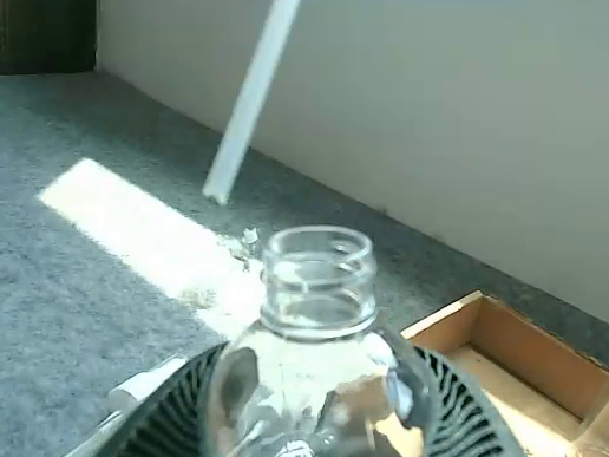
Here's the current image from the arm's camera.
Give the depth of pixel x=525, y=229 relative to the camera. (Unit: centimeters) 44.8 centimeters
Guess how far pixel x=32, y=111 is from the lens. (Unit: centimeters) 57.5 centimeters
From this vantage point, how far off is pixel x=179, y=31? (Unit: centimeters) 62.0 centimeters
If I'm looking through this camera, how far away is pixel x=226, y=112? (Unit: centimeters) 61.6 centimeters
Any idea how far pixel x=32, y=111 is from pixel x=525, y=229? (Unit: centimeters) 50.1 centimeters
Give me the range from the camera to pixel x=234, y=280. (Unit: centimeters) 38.2 centimeters
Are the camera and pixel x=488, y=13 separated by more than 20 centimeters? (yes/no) yes
